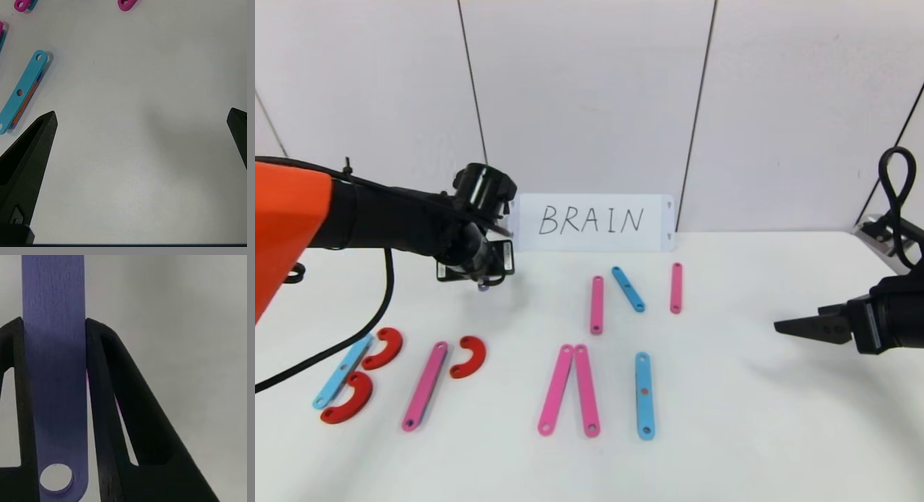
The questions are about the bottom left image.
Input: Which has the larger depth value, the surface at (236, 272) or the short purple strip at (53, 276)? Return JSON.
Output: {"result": "surface at (236, 272)"}
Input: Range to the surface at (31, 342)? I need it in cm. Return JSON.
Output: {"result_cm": 11.8}
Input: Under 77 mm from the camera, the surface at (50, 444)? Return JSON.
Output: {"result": false}
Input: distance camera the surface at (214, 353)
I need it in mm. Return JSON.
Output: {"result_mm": 198}
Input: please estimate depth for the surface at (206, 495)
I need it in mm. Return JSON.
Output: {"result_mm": 80}
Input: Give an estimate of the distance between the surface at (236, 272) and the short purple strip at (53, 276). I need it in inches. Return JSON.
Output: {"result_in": 4.3}
